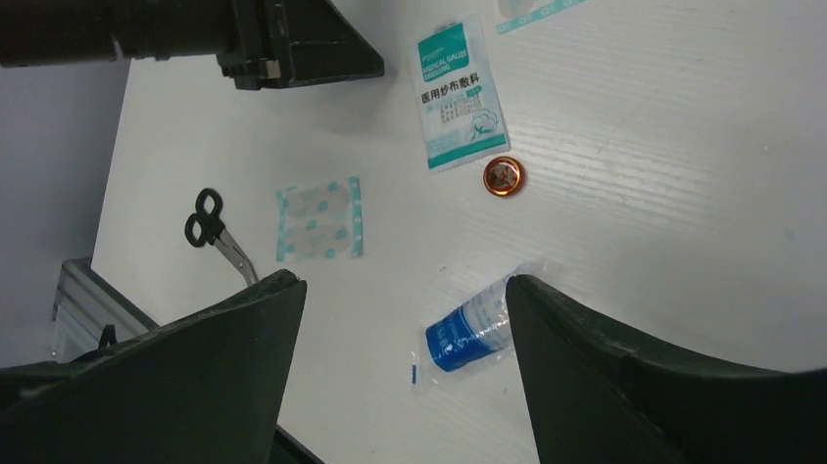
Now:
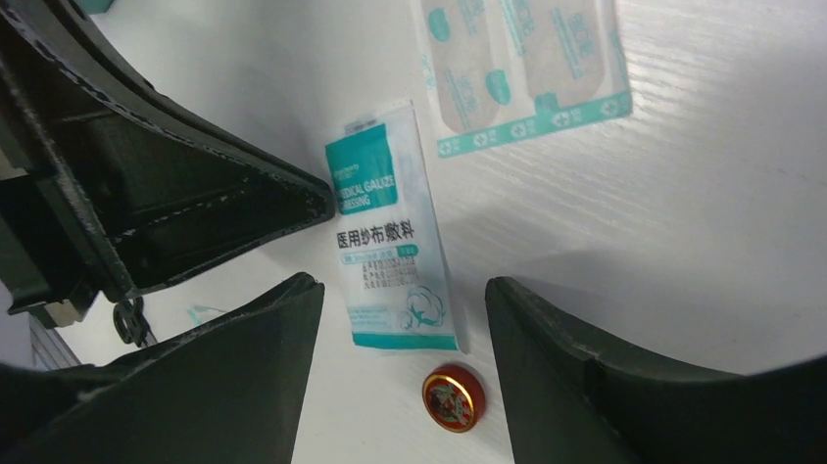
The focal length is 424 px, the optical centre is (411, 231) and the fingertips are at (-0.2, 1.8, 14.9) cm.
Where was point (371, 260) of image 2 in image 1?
[448, 103]
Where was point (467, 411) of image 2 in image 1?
[516, 176]
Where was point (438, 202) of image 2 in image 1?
[494, 60]
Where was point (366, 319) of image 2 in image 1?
[441, 145]
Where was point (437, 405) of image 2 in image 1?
[494, 179]
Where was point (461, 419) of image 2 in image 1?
[511, 182]
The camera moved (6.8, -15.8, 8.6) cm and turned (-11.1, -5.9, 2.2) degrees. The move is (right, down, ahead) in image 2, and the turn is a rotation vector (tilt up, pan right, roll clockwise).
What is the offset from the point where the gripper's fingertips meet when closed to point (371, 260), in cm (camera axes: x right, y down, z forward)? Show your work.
Match in image 1: (448, 103)
Lens distortion: small
Without the rotation = (448, 103) rotated by (11.1, 5.9, -2.2) degrees = (491, 1)
Disparity in y = 1 - 260 = -259 px
Pixels from centre = 1 - 231 = -230 px
Depth = (focal length * move down - pixels from centre * move ahead) / disparity = (424 * (-15.8) - (-230) * 8.6) / (-259) = (-6699.2 - (-1978)) / (-259) = -4721.2 / (-259) = 18.2 cm
Right of the camera = (x - centre x) * depth / focal length = (371 - 411) * 18.2 / 424 = -1.7 cm
Down from the camera = (y - centre y) * depth / focal length = (260 - 231) * 18.2 / 424 = 1.2 cm
From the fingertips = (right, down, depth) - fingertips = (-1.7, 1.2, 18.2) - (-0.2, 1.8, 14.9) = (-1.5, -0.6, 3.3) cm
Between the fingers? no
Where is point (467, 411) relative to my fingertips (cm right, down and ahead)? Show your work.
Match in image 1: (516, 176)
Lens distortion: small
Without the rotation = (516, 176) rotated by (11.1, 5.9, -2.2) degrees = (566, 81)
Disparity in y = 81 - 411 = -330 px
Pixels from centre = 81 - 231 = -150 px
Depth = (focal length * move down - pixels from centre * move ahead) / disparity = (424 * (-15.8) - (-150) * 8.6) / (-330) = (-6699.2 - (-1290)) / (-330) = -5409.2 / (-330) = 16.4 cm
Right of the camera = (x - centre x) * depth / focal length = (467 - 411) * 16.4 / 424 = 2.2 cm
Down from the camera = (y - centre y) * depth / focal length = (411 - 231) * 16.4 / 424 = 7.0 cm
From the fingertips = (right, down, depth) - fingertips = (2.2, 7.0, 16.4) - (-0.2, 1.8, 14.9) = (2.4, 5.2, 1.5) cm
Between the fingers? no
